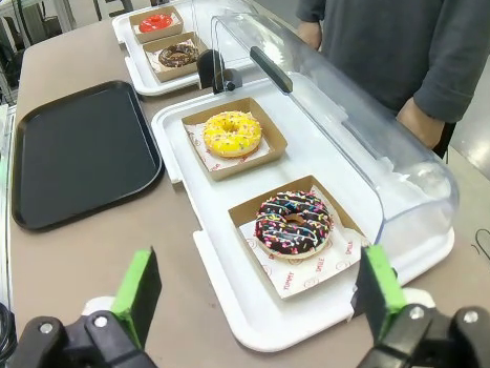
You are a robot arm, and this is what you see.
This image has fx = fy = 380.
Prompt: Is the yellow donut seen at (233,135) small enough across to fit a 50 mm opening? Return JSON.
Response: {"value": false}

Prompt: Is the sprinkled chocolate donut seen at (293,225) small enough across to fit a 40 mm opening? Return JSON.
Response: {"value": false}

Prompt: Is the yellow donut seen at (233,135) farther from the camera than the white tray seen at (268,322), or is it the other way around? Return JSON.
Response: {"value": "yellow donut"}

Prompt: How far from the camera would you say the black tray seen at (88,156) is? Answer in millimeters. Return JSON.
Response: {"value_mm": 625}

